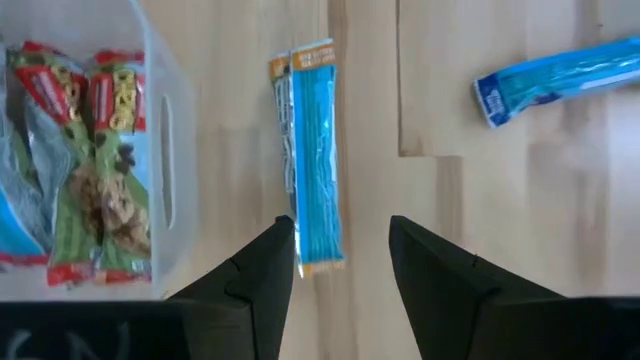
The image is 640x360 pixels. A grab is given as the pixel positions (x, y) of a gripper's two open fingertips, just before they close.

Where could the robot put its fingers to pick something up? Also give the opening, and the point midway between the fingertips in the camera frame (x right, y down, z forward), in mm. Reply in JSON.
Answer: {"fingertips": [[265, 163], [352, 160]], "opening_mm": 53, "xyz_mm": [-6, -10, 199]}

